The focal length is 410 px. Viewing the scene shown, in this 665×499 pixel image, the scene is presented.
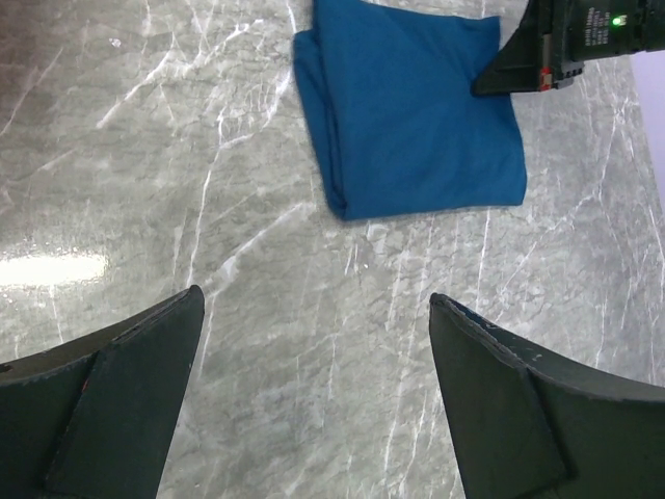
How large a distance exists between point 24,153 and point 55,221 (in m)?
0.046

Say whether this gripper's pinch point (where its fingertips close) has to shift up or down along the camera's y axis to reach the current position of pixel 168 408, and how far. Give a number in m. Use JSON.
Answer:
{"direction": "down", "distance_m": 0.028}

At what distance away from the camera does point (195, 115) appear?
0.308 meters

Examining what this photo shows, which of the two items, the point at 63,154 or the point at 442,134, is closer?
the point at 63,154

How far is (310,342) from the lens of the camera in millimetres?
325

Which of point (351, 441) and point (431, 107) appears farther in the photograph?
point (431, 107)

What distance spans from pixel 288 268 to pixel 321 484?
169mm

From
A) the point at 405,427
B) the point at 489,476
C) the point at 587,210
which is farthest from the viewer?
the point at 587,210

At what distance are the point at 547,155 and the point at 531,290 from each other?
0.602 ft

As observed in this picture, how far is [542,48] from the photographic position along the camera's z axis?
37.6 cm

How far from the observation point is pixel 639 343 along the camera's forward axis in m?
0.559

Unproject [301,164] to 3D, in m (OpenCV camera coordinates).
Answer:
(-0.025, -0.074, 0.345)

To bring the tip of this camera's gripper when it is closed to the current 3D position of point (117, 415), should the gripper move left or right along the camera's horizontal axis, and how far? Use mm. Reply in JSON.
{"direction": "left", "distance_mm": 42}

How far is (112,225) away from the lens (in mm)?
270

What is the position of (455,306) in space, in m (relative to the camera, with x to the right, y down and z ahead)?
(0.039, 0.017, 0.127)

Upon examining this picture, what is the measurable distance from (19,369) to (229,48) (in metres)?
0.317

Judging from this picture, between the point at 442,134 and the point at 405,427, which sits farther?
the point at 442,134

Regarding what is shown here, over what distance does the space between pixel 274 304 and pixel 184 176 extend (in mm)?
117

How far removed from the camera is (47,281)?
0.248 meters

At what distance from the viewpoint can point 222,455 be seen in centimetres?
28.1

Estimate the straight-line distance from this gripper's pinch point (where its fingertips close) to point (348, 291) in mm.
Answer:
201

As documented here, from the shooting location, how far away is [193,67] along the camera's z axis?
31.3cm

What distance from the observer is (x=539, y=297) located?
470mm

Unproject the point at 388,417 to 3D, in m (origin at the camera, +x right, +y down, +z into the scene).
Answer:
(0.049, 0.142, 0.349)

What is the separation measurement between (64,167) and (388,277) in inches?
10.30

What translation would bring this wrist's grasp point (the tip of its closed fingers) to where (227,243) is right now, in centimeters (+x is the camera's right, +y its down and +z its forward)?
(-7.2, -2.4, 15.5)

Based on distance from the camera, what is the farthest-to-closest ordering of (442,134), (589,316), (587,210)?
(587,210) > (589,316) > (442,134)
